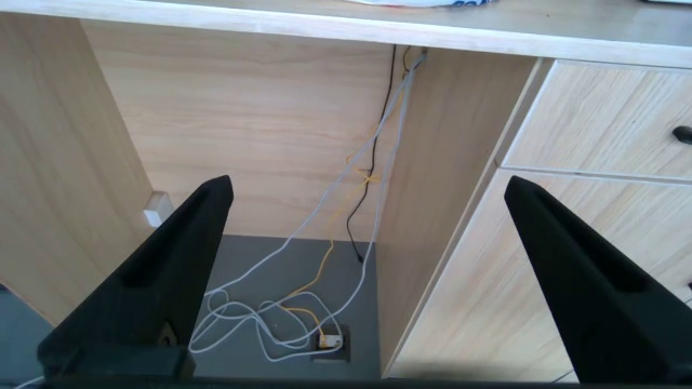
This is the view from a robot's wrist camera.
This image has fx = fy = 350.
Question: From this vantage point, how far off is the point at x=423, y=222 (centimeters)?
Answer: around 70.1cm

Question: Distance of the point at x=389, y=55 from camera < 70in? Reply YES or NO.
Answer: YES

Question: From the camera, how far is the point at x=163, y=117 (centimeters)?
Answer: around 95.4cm

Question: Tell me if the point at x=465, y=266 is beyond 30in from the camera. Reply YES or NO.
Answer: NO

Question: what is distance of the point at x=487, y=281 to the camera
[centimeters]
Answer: around 55.2cm

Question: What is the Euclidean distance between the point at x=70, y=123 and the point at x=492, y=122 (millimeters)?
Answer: around 834mm

